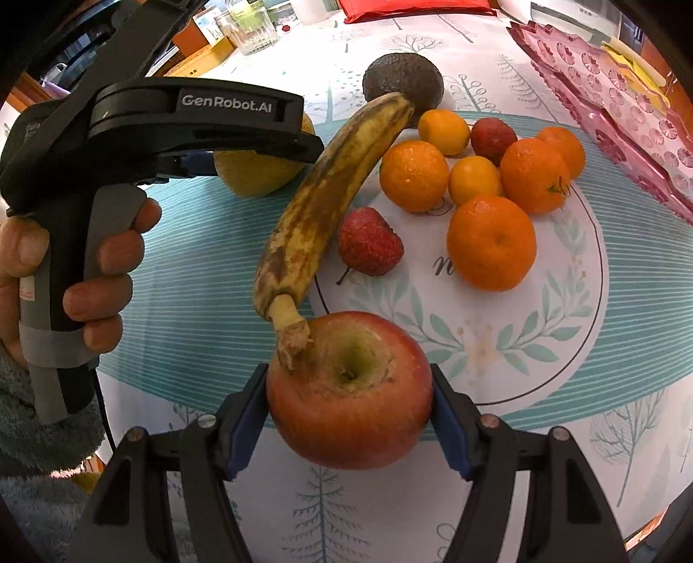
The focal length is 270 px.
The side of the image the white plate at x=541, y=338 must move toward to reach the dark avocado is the left.
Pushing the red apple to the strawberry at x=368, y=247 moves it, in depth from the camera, farther
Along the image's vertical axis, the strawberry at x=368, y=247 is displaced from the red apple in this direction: up.
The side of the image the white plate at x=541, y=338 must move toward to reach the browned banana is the left.
